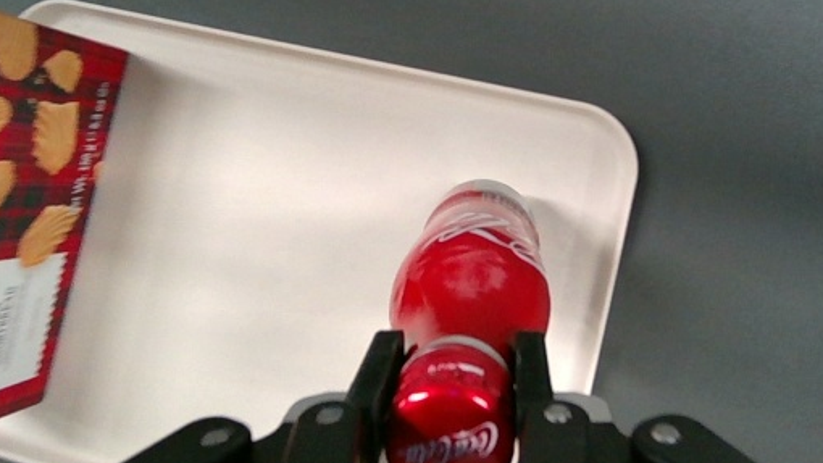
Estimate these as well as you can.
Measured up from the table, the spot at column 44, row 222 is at 3.3 cm.
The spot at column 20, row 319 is 3.3 cm above the table.
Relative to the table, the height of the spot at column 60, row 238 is 1.8 cm.
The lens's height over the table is 33.9 cm.
